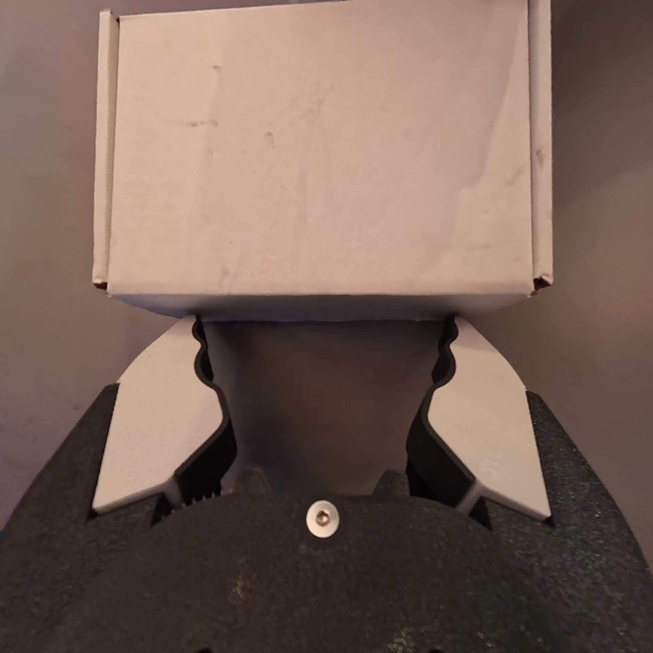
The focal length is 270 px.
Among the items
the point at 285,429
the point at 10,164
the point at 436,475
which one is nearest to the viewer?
the point at 436,475

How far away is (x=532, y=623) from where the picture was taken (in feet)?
0.13

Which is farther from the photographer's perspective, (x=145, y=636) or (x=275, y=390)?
(x=275, y=390)

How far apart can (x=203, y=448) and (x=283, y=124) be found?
0.10 metres

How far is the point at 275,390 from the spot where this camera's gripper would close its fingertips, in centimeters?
5.0

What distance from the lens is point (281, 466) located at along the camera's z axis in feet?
0.46

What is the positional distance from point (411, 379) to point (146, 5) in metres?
0.27

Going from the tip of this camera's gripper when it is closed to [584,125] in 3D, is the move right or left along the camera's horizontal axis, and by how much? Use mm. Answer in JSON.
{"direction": "right", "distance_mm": 135}

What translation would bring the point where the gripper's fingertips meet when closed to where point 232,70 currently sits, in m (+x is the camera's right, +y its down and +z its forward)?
(-0.032, -0.082, -0.047)

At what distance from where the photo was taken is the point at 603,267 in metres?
0.14

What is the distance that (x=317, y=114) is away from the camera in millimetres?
94

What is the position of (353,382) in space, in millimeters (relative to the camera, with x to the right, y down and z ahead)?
(14, 29, 142)

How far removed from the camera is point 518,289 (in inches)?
3.44

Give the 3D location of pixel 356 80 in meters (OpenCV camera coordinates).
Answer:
(0.010, -0.084, 0.094)

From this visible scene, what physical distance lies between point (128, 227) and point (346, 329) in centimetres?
10.0

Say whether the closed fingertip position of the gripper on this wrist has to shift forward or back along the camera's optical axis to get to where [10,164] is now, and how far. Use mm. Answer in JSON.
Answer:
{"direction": "forward", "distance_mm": 22}

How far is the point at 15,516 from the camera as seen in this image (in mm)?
52

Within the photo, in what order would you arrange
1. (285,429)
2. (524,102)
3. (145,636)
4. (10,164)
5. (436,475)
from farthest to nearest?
(10,164)
(285,429)
(524,102)
(436,475)
(145,636)

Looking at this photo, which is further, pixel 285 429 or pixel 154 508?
pixel 285 429

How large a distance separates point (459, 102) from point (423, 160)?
0.073 feet

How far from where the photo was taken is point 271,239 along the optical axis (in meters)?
0.09

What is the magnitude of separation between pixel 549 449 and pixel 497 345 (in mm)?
81

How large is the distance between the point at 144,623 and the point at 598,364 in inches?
7.32

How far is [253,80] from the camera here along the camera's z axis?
0.315 ft

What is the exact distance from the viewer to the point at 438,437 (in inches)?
2.68

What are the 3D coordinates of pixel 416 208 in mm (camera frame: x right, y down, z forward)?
(30, -39, 91)

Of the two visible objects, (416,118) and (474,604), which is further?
(416,118)
